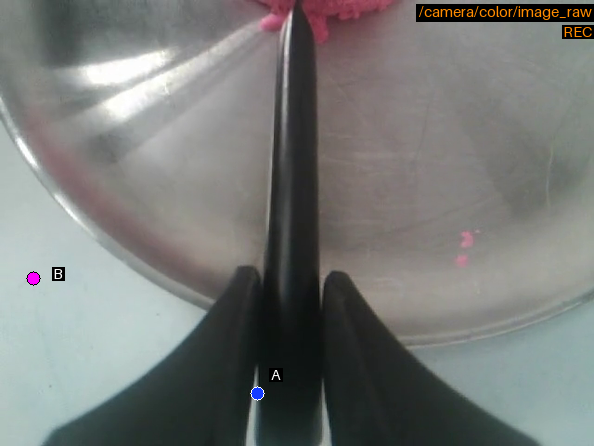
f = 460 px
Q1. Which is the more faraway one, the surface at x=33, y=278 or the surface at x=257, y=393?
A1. the surface at x=33, y=278

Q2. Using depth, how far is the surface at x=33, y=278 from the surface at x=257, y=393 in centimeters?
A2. ~11.6 cm

